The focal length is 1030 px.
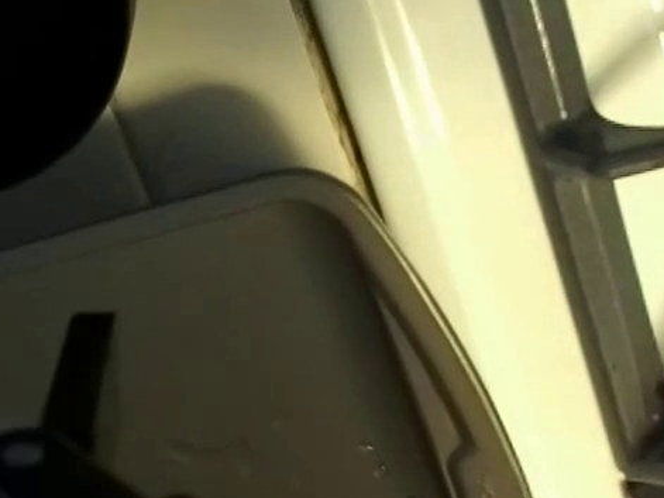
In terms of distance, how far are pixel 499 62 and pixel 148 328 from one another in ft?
0.429

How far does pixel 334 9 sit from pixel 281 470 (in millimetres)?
150

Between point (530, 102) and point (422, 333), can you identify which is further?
point (530, 102)

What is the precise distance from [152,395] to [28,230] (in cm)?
6.6

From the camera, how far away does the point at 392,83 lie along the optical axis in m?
0.282

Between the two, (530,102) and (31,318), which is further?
(31,318)

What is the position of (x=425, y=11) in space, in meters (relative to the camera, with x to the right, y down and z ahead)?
(0.024, -0.062, 0.273)

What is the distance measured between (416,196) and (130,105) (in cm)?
8.5

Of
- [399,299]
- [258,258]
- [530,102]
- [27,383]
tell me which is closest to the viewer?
[399,299]

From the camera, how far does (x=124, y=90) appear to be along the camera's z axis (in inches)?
11.41

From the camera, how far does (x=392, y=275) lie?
0.248 metres

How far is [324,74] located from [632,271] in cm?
10.3

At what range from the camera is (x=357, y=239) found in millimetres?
245

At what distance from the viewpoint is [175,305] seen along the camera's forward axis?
1.025ft

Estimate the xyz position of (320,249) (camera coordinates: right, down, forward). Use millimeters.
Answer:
(-4, 0, 298)

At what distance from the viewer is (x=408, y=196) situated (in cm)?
29.5

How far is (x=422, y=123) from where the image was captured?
0.286 meters

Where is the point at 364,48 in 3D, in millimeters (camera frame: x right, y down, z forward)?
(8, -54, 278)

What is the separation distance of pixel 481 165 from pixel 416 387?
6.7 centimetres

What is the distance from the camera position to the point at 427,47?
0.277 metres

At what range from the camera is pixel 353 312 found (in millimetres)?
308

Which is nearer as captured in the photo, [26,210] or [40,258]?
[40,258]

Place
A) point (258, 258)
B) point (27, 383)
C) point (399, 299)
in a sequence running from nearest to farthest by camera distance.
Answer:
1. point (399, 299)
2. point (258, 258)
3. point (27, 383)
